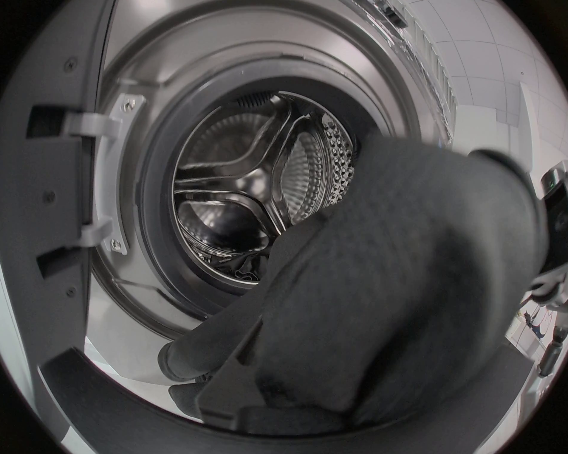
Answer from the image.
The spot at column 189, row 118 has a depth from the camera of 84 mm.
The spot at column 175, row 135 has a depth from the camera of 86 mm.
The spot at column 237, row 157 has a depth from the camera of 361 mm.
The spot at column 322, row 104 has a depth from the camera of 150 mm.
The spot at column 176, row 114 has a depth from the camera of 80 mm.
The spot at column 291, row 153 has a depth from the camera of 416 mm.
